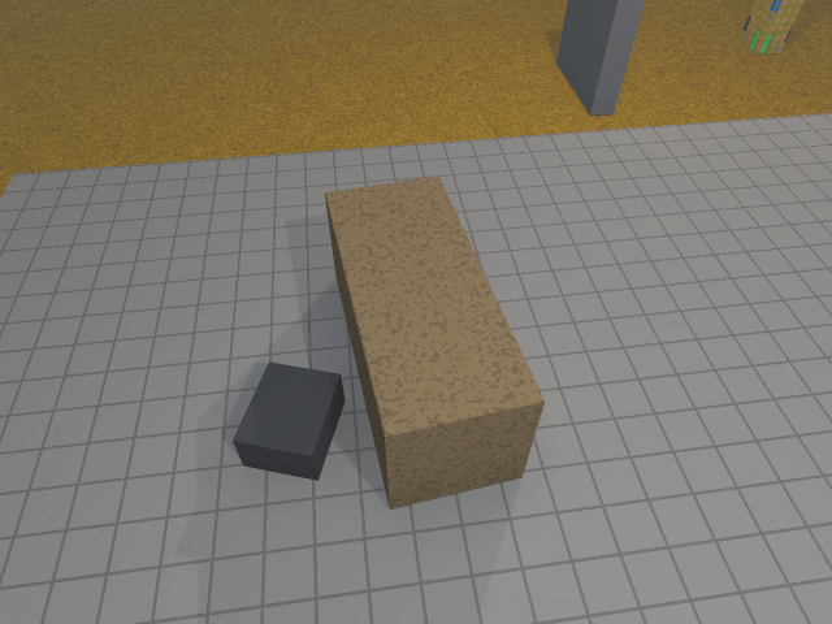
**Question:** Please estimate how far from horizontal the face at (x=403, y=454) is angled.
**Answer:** 90°

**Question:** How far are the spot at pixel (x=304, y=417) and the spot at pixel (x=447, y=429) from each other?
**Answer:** 10.4 cm

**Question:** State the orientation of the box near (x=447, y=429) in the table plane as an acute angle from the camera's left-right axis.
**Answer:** 76°

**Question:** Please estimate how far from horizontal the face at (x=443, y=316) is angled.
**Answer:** 0°

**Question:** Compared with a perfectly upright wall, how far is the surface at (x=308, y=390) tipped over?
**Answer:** 90°

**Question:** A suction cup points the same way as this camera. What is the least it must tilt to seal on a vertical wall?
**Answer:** 48°

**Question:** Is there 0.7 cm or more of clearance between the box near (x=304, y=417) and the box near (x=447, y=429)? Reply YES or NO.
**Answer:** YES

